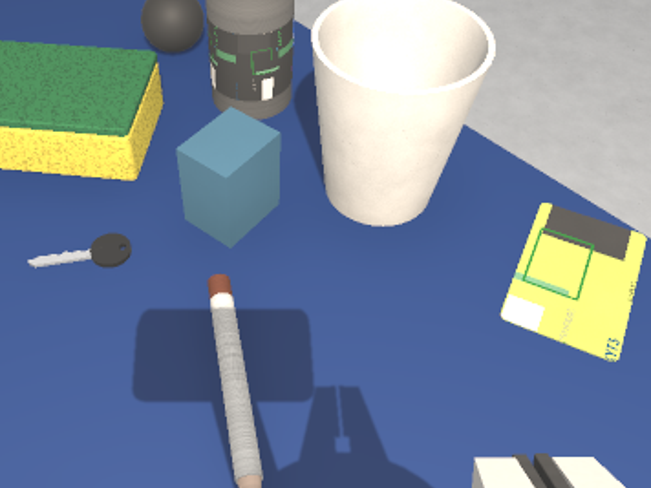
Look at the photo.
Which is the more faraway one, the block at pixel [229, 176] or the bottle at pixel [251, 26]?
bottle
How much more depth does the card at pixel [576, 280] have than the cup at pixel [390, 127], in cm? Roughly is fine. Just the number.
5
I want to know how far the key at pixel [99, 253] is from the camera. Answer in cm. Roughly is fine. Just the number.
36
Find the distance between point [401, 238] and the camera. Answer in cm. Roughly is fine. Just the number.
39
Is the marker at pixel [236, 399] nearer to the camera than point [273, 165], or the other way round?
marker at pixel [236, 399]
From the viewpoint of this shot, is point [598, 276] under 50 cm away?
yes
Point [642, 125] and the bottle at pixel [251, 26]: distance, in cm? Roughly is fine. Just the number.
171
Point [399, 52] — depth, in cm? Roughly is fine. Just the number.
38
